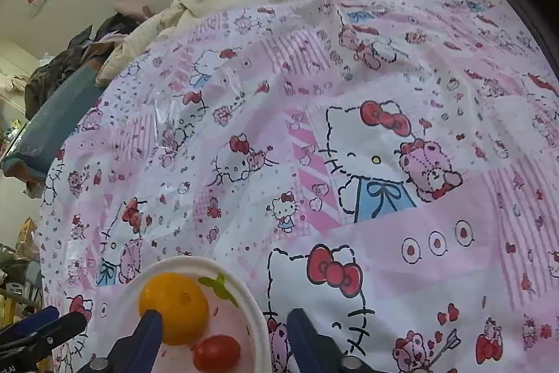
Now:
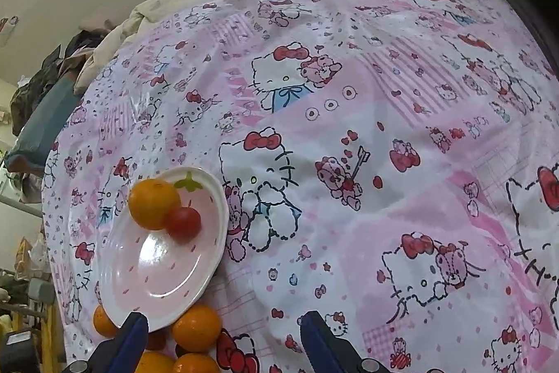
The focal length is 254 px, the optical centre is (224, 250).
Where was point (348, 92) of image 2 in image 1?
[463, 232]
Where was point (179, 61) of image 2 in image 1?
[223, 77]
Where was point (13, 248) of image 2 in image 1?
[17, 225]
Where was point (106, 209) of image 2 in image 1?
[108, 265]
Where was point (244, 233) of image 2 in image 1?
out of view
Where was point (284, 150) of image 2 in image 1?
[364, 305]
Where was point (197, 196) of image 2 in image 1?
[228, 311]
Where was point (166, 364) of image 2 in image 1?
out of view
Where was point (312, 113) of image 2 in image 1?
[412, 250]
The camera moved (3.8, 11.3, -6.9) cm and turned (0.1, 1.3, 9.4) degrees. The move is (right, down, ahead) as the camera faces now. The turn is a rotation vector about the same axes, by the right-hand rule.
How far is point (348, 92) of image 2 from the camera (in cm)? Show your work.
Match in image 1: (463, 232)
Lens distortion: too large to triangulate
Depth ~ 18.7 cm
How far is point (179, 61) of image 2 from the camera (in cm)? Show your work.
Match in image 1: (223, 77)
Lens distortion: too large to triangulate
Depth ~ 38.8 cm
